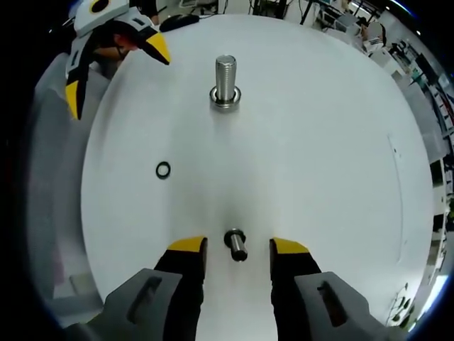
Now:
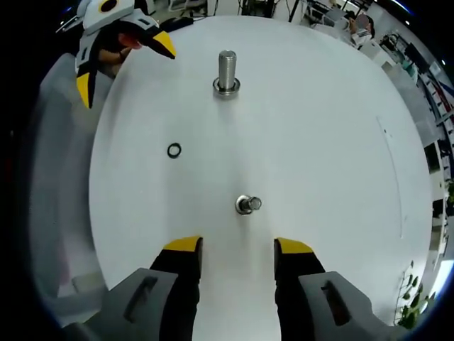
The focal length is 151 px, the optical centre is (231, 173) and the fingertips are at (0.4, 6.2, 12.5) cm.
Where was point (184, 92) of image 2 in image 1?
[179, 101]
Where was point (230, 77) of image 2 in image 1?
[229, 86]
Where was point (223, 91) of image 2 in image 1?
[221, 103]
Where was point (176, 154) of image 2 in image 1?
[165, 174]
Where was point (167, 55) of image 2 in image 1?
[161, 60]
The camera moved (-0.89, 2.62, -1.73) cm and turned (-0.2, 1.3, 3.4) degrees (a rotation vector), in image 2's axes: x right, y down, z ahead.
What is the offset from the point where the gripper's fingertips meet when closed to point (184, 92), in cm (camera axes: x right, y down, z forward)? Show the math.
Same point in image 1: (179, 101)
Lens distortion: noticeable, but triangulation still works here
Without the rotation = (179, 101) rotated by (0.2, -1.3, -3.4) degrees = (171, 103)
Disparity in x = 171 - 184 = -13 px
Pixels from centre = 171 - 231 = -60 px
Depth = (focal length * move right - pixels from centre * move ahead) / disparity = (151 * (-0.89) - (-60) * (-1.73)) / (-13) = (-134.39 - 103.8) / (-13) = -238.19 / (-13) = 18.3 cm
Right of the camera ≈ -6.7 cm
Down from the camera ≈ -11.4 cm
Offset = (right, down, depth) - fingertips = (-6.7, -11.4, 18.3) - (0.4, 6.2, 12.5) = (-7.1, -17.6, 5.8) cm
Is that point where the fingertips would close? no
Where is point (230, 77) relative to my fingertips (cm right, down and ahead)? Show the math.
Same point in image 1: (229, 86)
Lens distortion: noticeable, but triangulation still works here
Without the rotation = (229, 86) rotated by (0.2, -1.3, -3.4) degrees = (220, 86)
Disparity in x = 220 - 230 = -10 px
Pixels from centre = 220 - 231 = -11 px
Depth = (focal length * move right - pixels from centre * move ahead) / disparity = (151 * (-0.89) - (-11) * (-1.73)) / (-10) = (-134.39 - 19.03) / (-10) = -153.42 / (-10) = 15.3 cm
Right of the camera ≈ -0.2 cm
Down from the camera ≈ -11.5 cm
Offset = (right, down, depth) - fingertips = (-0.2, -11.5, 15.3) - (0.4, 6.2, 12.5) = (-0.6, -17.7, 2.8) cm
Is that point where the fingertips would close? no
